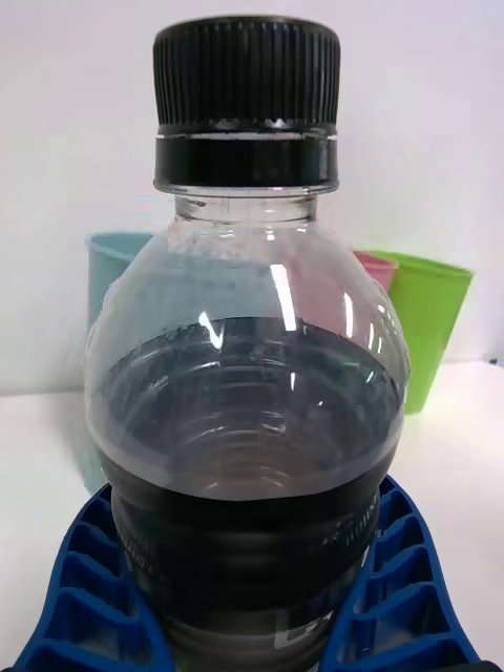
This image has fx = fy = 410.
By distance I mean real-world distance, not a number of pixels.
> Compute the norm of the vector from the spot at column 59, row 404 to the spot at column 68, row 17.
~40.6 centimetres
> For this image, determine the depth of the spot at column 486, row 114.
~68.2 centimetres
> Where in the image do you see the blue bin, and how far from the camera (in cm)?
column 111, row 263, 28.5 centimetres
